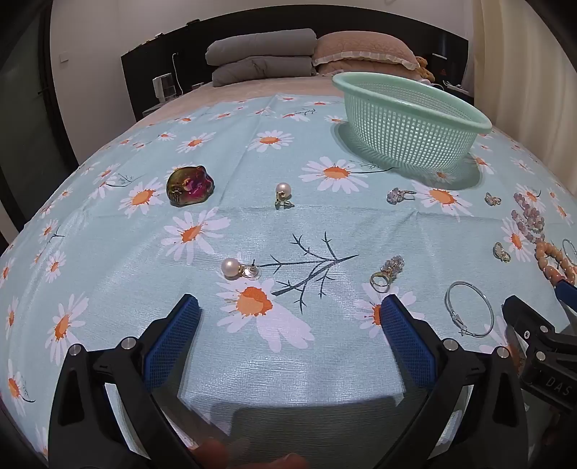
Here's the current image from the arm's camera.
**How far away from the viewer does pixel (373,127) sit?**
around 7.7 inches

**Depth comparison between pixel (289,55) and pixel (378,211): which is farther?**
pixel (289,55)

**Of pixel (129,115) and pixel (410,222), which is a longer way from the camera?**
pixel (129,115)

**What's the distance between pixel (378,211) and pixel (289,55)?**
around 50.4 inches

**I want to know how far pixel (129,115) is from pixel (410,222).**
around 91.1 inches

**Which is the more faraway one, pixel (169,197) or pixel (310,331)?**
pixel (169,197)

